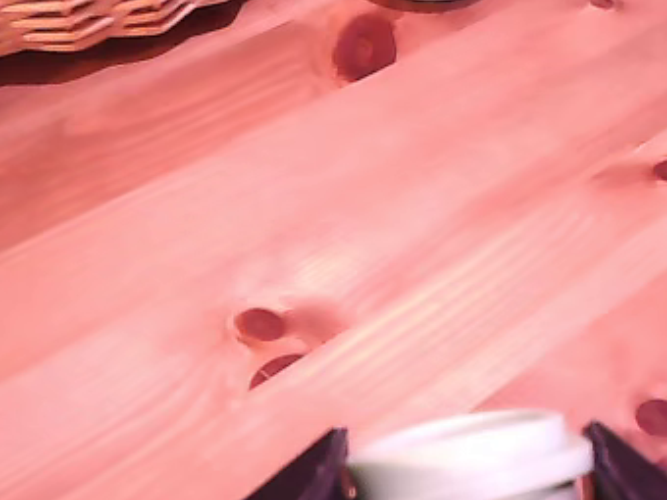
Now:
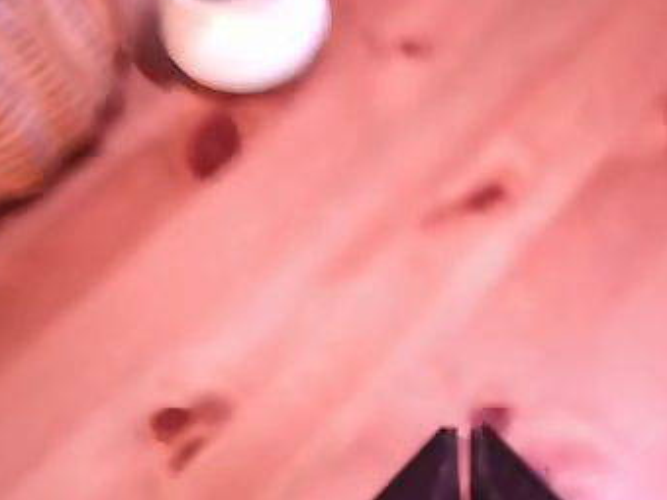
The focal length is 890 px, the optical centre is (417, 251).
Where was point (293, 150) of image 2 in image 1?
[456, 72]
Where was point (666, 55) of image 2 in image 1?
out of view
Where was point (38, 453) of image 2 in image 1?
[90, 324]
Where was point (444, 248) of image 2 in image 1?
[621, 210]
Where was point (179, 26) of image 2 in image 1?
out of view
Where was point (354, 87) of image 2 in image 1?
[535, 25]
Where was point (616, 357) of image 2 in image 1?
out of view
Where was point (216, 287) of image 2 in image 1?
[343, 191]
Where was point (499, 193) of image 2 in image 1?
out of view
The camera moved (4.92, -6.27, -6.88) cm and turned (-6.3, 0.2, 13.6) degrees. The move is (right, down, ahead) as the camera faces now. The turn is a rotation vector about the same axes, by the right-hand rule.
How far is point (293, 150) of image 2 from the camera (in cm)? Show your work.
In image 1: (456, 72)
Lens distortion: small
With the camera's turn undone = (456, 72) rotated by (6.3, -0.2, -13.6) degrees = (398, -36)
Parallax in y = -36 - 150 = -186 px
Pixels from centre = -36 - 251 = -287 px
Depth = (focal length * move down - pixels from centre * move ahead) / parallax = (890 * (-6.27) - (-287) * (-6.88)) / (-186) = (-5580.3 - 1974.56) / (-186) = -7554.86 / (-186) = 40.6 cm
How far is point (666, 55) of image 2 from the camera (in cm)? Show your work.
In image 1: out of view, so can't triangulate
Estimated depth ~ 41.6 cm
